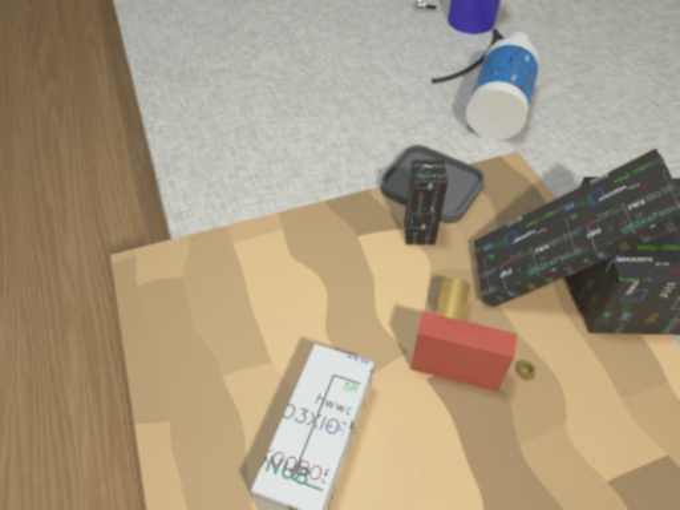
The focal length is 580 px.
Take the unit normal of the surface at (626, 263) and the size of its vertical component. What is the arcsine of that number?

Around 90°.

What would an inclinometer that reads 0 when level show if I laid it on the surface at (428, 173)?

Around 0°.

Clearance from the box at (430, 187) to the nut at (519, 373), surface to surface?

Around 0.14 meters.

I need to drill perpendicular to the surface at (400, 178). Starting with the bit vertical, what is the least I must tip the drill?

Around 1°.

